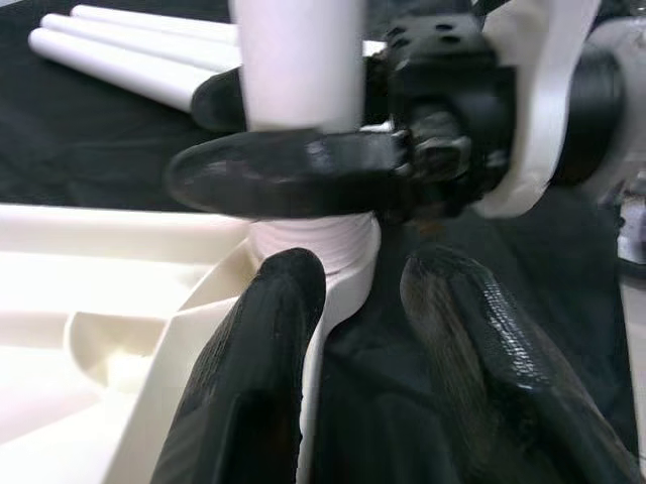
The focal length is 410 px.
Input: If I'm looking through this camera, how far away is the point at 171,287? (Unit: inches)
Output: Depth: 7.5 inches.
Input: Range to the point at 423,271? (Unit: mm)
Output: The point at 423,271 sits about 83 millimetres away.
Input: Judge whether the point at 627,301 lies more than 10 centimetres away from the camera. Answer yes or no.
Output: yes
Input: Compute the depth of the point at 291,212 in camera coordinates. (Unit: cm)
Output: 11.6 centimetres from the camera.
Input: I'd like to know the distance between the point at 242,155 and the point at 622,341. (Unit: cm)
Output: Close to 19.6 centimetres.
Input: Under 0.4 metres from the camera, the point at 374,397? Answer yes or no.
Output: yes
